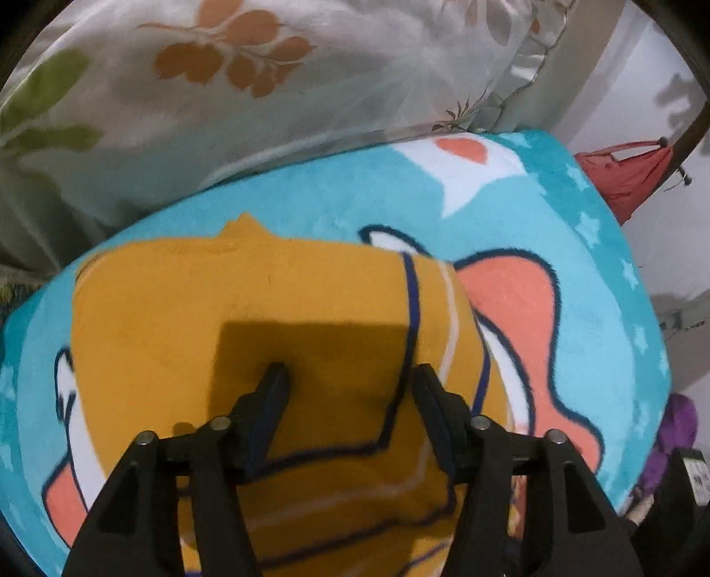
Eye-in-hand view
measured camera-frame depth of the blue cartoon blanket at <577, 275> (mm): 197
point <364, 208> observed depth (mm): 191
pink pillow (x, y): Pink pillow not found.
